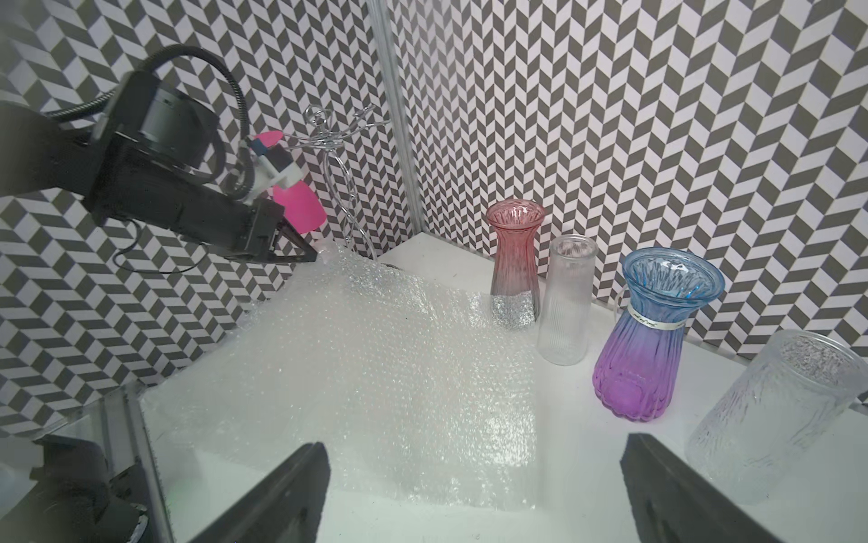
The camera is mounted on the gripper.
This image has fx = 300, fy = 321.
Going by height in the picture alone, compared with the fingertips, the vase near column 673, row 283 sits higher.
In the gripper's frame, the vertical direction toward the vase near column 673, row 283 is down.
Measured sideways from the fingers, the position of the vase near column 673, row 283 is 260mm right.
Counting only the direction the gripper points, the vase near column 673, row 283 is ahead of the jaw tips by 253mm.
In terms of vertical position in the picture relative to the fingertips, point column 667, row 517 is further down.
